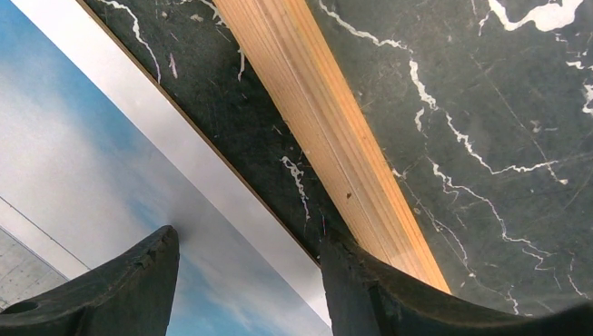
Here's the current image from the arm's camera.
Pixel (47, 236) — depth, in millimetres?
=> 142 millimetres or so.
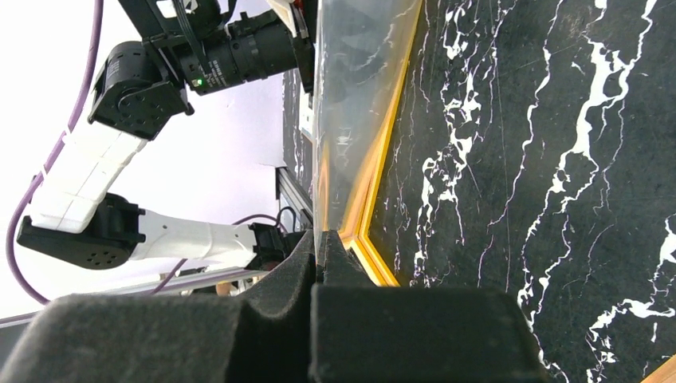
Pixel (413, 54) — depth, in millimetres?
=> 347 millimetres or so.
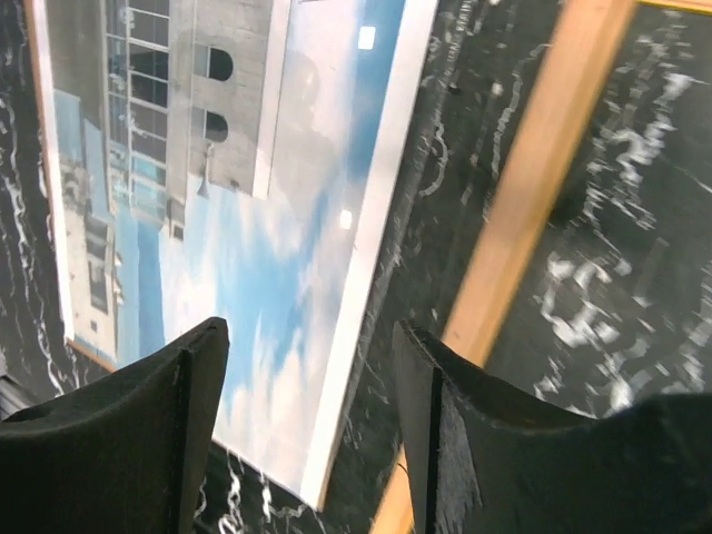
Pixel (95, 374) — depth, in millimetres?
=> 458 millimetres or so.
